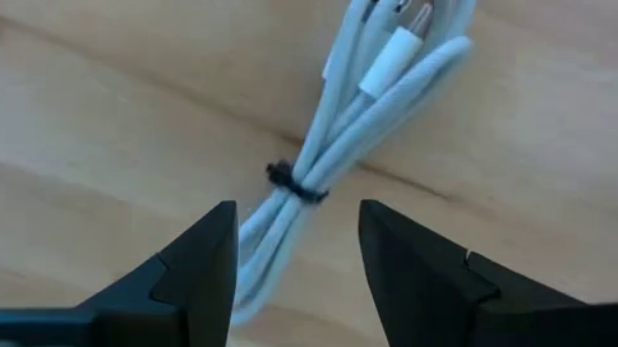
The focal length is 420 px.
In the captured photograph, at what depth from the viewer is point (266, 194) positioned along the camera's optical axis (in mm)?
131

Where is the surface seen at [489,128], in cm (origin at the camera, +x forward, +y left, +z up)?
(12.2, -5.0, 1.3)

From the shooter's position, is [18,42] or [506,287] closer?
[506,287]

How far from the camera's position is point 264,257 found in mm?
122

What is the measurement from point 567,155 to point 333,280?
81 millimetres

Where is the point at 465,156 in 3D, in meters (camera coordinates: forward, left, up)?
(0.126, -0.045, 0.005)

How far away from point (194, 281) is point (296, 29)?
71 millimetres

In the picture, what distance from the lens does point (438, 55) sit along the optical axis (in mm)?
101

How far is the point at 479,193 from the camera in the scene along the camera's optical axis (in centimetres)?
13.1

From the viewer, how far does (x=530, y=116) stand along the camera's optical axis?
0.120 metres

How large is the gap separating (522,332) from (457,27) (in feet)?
0.246

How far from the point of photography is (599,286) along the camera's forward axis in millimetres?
149

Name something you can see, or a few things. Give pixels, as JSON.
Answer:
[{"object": "black band", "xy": [282, 175]}]

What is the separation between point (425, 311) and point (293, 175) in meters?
0.049

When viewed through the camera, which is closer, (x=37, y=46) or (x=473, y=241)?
(x=37, y=46)

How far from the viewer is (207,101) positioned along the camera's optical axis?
117 millimetres

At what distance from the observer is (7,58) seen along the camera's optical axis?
10.9cm

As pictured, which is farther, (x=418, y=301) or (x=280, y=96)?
(x=280, y=96)
